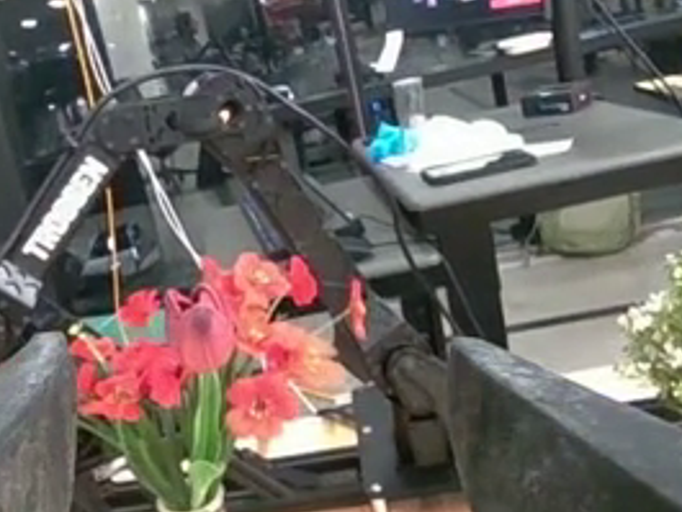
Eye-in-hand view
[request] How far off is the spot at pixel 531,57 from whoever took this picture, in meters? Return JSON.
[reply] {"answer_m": 3.511}
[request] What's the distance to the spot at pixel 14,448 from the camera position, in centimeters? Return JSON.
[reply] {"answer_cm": 7.4}
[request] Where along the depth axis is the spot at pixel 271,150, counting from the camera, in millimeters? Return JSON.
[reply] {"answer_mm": 671}
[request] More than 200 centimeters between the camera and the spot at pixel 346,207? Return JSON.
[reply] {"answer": false}
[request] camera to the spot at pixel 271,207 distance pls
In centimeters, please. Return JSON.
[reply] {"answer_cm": 68.6}
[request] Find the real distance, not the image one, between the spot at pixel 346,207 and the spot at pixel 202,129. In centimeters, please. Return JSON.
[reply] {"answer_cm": 78.8}
